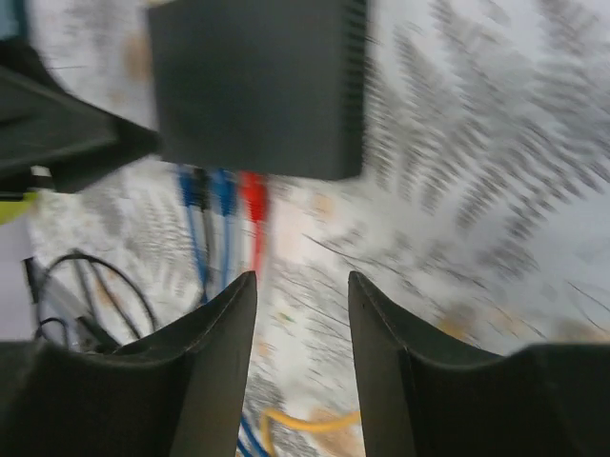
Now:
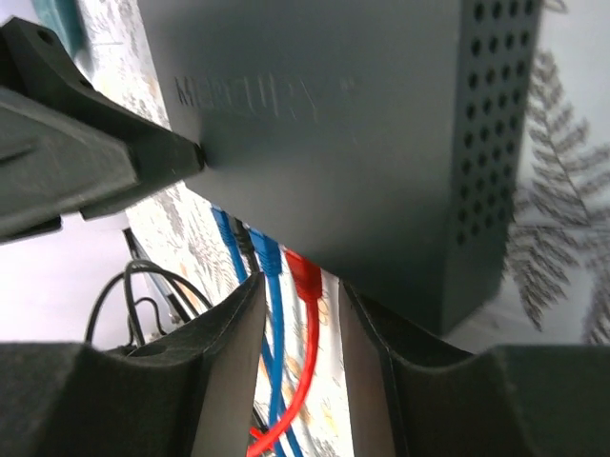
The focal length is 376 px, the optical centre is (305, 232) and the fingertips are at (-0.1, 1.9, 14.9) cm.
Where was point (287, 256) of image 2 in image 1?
[242, 191]
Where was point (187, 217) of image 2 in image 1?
[129, 212]
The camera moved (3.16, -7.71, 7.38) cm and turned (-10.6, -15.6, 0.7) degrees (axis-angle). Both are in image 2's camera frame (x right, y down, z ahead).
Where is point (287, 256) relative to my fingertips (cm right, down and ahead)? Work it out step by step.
Match in image 1: (242, 191)
Lens distortion: small
Without the rotation = (242, 191) rotated by (10.6, 15.6, -0.7) degrees = (344, 119)
Parallax in y = 119 - 256 = -137 px
Pixels from centre = 119 - 232 = -113 px
Depth = (focal length * move down - pixels from centre * move ahead) / parallax = (376 * (-7.71) - (-113) * 7.38) / (-137) = (-2898.96 - (-833.94)) / (-137) = -2065.02 / (-137) = 15.1 cm
Right of the camera = (x - centre x) * depth / focal length = (287 - 305) * 15.1 / 376 = -0.7 cm
Down from the camera = (y - centre y) * depth / focal length = (256 - 232) * 15.1 / 376 = 1.0 cm
Offset = (right, down, depth) - fingertips = (-0.7, 1.0, 15.1) - (-0.1, 1.9, 14.9) = (-0.6, -0.9, 0.2) cm
Between the fingers? maybe
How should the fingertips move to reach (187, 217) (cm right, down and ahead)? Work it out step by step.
Match in image 1: (129, 212)
Lens distortion: small
Without the rotation = (129, 212) rotated by (10.6, 15.6, -0.7) degrees = (239, 146)
Parallax in y = 146 - 217 = -71 px
Pixels from centre = 146 - 232 = -86 px
Depth = (focal length * move down - pixels from centre * move ahead) / parallax = (376 * (-7.71) - (-86) * 7.38) / (-71) = (-2898.96 - (-634.68)) / (-71) = -2264.28 / (-71) = 31.9 cm
Right of the camera = (x - centre x) * depth / focal length = (187 - 305) * 31.9 / 376 = -10.0 cm
Down from the camera = (y - centre y) * depth / focal length = (217 - 232) * 31.9 / 376 = -1.3 cm
Offset = (right, down, depth) - fingertips = (-10.0, -1.3, 31.9) - (-0.1, 1.9, 14.9) = (-9.9, -3.2, 17.0) cm
Between the fingers? no
